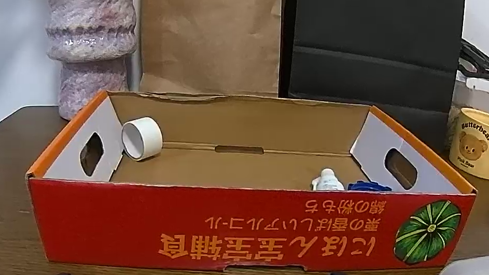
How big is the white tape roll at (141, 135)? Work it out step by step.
Actual span ≈ 4.5 cm
Edge pixels: (137, 118), (147, 158)
Span in the image = √((147 − 137)² + (158 − 118)²) = 41 px
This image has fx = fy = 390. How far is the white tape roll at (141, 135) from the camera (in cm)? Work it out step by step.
Depth = focal length × actual span / span in the image = 390 × 4.5 / 41 = 42.8 cm
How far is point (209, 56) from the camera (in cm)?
52.7
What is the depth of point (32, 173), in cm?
24.0
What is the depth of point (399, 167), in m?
0.360
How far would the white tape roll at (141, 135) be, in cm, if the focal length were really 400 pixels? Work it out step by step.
Depth = focal length × actual span / span in the image = 400 × 4.5 / 41 = 43.9 cm
